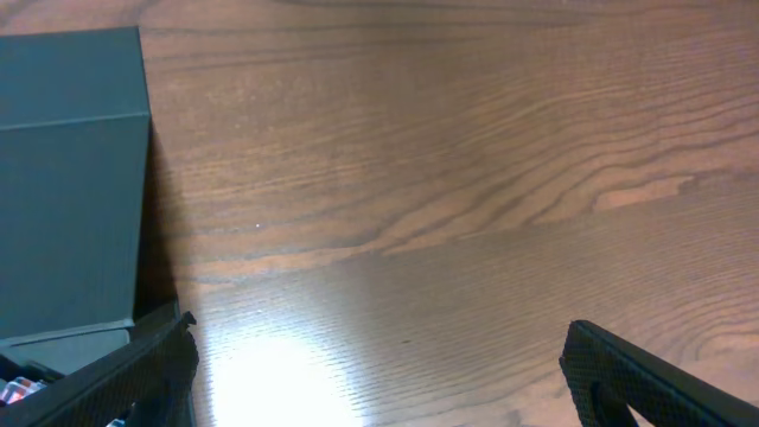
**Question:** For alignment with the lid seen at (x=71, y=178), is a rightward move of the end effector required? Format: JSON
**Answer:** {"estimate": false}

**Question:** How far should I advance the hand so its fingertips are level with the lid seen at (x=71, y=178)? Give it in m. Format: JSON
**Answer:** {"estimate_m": 0.219}

